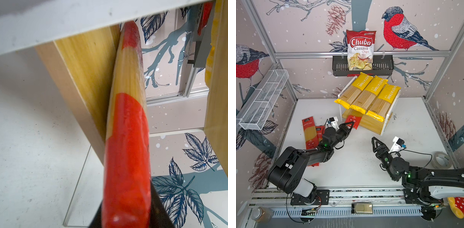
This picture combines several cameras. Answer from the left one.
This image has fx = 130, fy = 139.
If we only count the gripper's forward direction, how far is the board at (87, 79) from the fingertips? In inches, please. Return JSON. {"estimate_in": 0.8}
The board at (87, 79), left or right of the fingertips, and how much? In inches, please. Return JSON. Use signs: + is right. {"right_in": -1.0}
